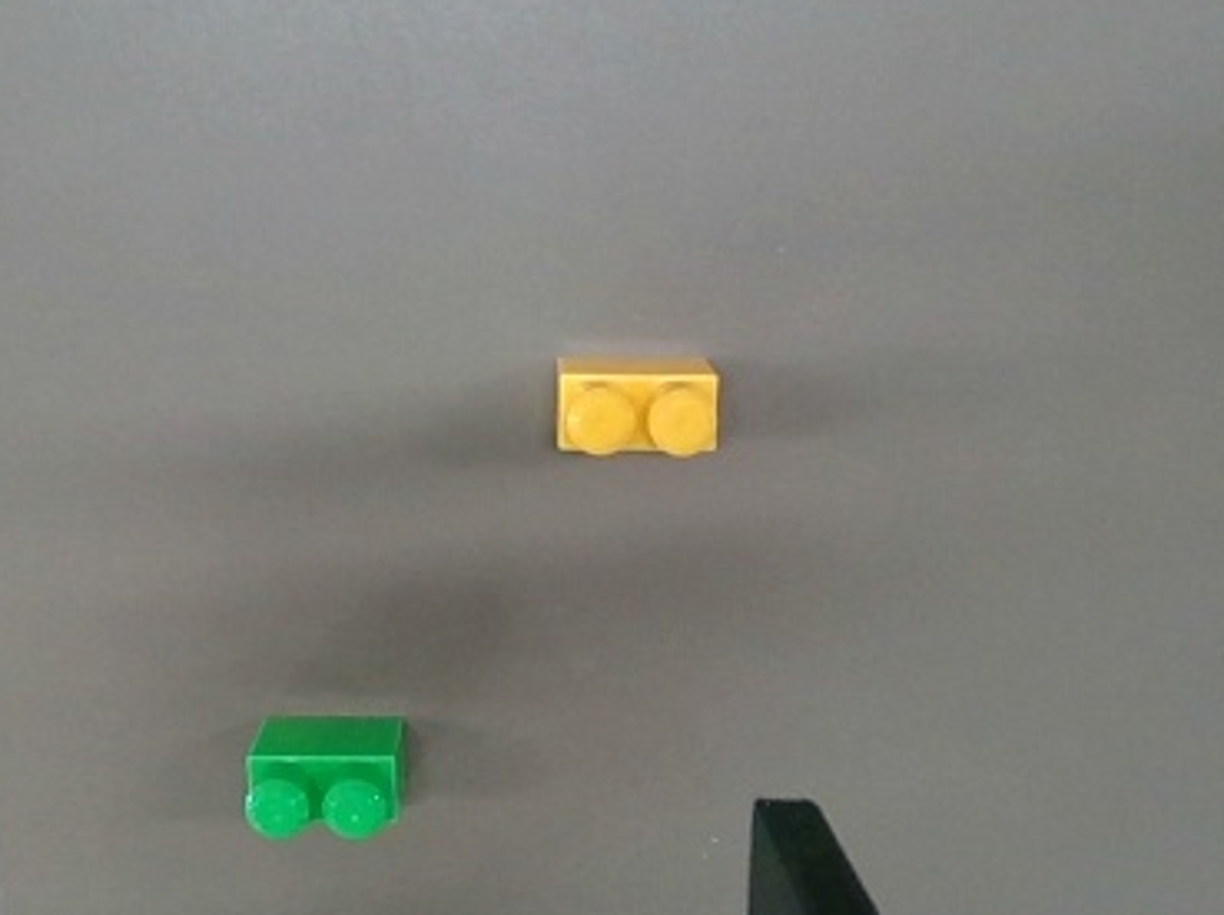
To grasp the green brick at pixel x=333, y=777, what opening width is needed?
0.065 m

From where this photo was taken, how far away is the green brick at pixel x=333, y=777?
0.533 m

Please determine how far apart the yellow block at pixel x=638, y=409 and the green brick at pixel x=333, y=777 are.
0.199 m

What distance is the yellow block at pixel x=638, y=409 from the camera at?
0.502 m

